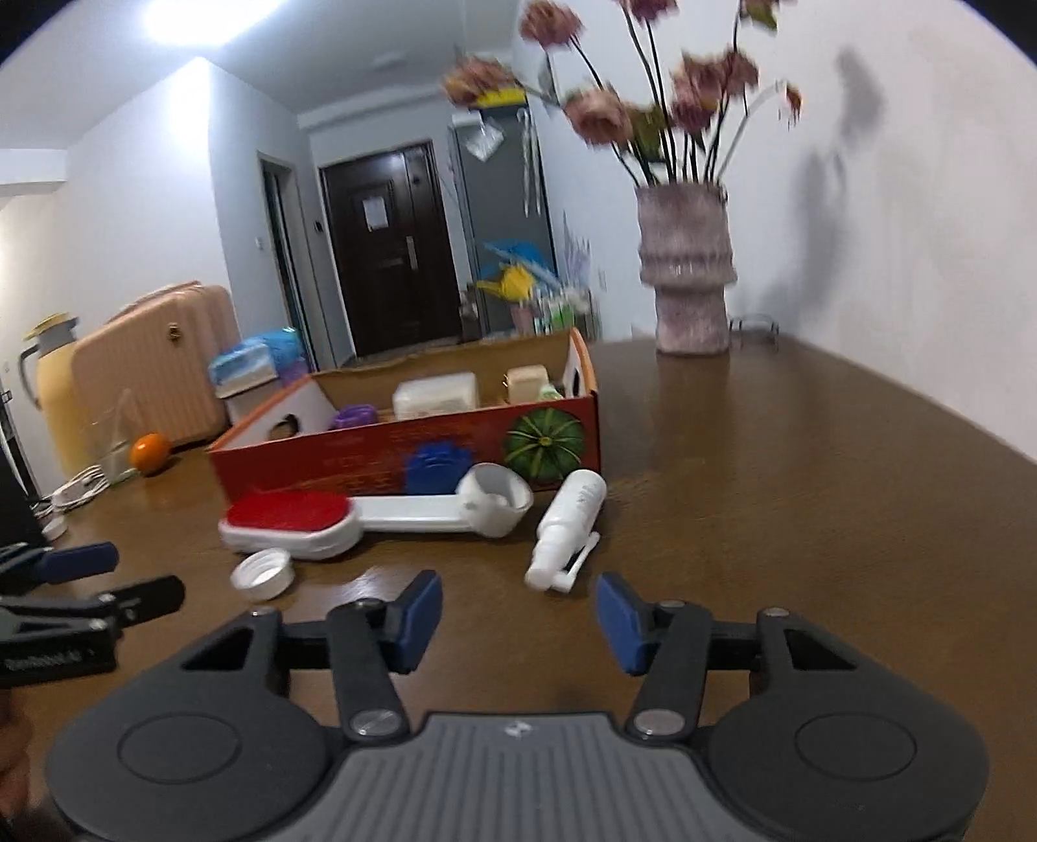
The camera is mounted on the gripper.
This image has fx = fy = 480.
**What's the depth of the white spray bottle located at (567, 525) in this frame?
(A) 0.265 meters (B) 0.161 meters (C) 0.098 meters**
A

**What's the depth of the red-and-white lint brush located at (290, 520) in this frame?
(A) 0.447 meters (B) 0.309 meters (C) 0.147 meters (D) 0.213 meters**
B

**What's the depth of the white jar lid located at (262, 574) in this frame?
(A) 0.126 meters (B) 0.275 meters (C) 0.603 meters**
B

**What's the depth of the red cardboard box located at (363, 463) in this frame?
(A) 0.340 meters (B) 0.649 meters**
A

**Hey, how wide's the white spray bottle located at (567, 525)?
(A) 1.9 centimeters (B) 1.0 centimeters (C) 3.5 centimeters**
C

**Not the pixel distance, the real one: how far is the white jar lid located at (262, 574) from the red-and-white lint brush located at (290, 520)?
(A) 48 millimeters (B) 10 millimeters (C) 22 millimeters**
A

